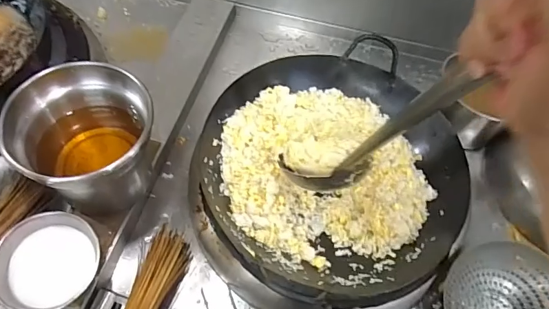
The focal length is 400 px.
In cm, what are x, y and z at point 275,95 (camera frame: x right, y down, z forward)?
(0.0, -11.1, 76.4)

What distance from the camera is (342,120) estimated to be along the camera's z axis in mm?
765

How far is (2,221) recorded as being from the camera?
683mm

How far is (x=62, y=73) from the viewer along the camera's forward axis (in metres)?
0.648

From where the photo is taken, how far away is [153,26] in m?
1.086

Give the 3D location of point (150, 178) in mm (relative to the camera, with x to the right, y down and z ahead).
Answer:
(-261, 51, 816)

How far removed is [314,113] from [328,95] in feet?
0.185

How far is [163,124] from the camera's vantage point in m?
0.885

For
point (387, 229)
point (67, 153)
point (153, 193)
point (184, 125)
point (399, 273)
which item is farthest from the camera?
point (184, 125)

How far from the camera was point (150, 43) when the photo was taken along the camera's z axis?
3.489 feet

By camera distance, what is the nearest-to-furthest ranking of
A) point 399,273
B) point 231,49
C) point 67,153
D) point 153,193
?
1. point 399,273
2. point 67,153
3. point 153,193
4. point 231,49

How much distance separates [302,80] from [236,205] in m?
0.288

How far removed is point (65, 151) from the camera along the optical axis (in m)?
0.728

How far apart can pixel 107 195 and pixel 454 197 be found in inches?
23.22

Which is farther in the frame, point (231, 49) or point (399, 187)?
point (231, 49)

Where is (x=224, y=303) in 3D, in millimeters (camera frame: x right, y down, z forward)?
(-93, 280, 727)

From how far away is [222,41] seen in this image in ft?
3.496

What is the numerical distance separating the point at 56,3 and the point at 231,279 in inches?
30.30

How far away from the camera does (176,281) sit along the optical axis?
722mm

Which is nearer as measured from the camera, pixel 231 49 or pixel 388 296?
pixel 388 296

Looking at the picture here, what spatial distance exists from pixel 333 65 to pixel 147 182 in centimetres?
43.5

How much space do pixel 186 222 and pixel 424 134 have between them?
487 millimetres

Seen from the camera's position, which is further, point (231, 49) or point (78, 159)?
point (231, 49)
